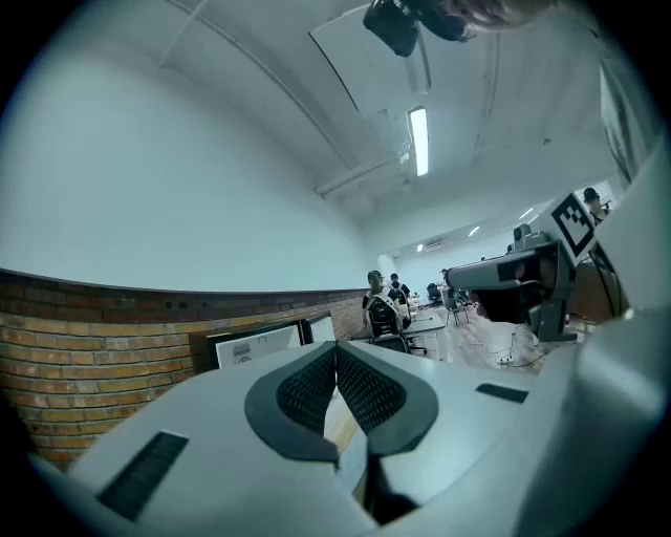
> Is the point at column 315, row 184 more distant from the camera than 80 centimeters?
yes
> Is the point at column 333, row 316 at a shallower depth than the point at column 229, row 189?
no
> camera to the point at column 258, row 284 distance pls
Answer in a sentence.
The depth is 91 centimeters.
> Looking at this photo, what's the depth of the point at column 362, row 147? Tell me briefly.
About 192 centimeters.
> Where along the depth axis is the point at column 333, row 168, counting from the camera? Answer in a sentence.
The depth is 206 centimeters.
